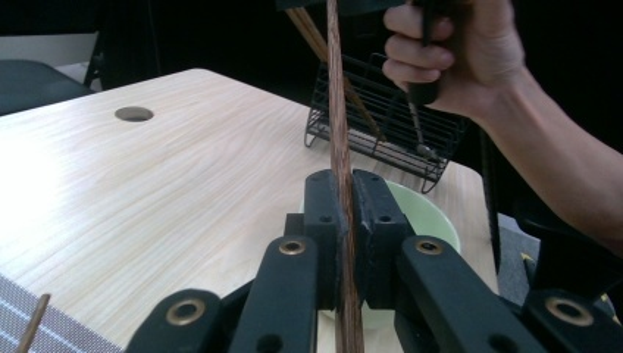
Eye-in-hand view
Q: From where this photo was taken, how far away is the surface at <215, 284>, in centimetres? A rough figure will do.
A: roughly 26 centimetres
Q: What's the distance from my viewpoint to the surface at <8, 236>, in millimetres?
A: roughly 257 millimetres
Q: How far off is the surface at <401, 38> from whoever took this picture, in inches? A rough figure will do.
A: roughly 9 inches
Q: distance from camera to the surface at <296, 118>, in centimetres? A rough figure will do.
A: roughly 58 centimetres
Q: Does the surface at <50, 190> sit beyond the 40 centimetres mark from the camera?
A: no
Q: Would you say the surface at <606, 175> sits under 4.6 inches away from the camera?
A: no
